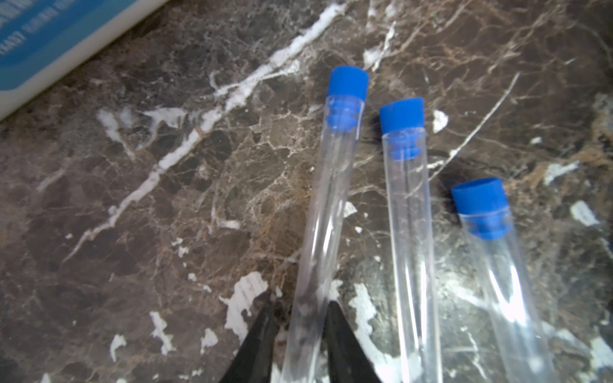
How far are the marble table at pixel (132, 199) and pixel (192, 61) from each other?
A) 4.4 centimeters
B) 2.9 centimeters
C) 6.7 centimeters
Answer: C)
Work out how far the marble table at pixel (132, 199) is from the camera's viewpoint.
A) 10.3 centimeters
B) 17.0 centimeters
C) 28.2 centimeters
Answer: A)
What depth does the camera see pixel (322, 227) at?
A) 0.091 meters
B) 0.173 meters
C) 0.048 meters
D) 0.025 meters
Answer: A)
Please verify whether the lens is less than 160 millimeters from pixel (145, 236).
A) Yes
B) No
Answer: A)
